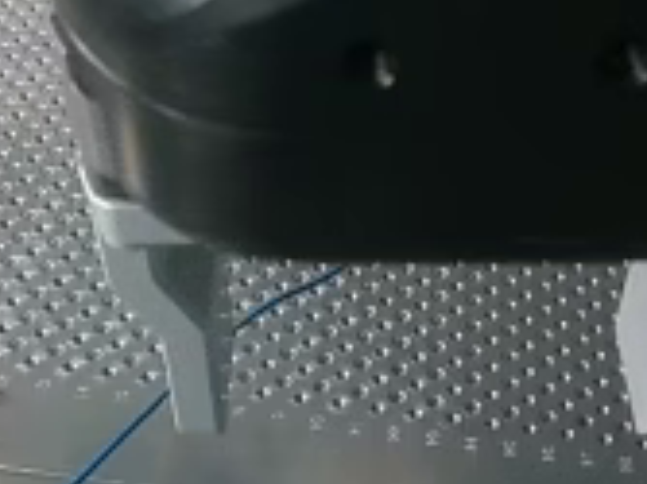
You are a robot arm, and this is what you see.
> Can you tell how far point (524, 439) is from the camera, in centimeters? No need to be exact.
60 centimeters
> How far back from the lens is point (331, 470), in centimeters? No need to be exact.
57 centimeters
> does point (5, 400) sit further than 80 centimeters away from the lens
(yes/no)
no
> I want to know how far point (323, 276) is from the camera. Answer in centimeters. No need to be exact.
67 centimeters
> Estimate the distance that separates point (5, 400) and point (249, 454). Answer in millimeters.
125 millimeters
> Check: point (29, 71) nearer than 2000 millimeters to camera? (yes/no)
yes
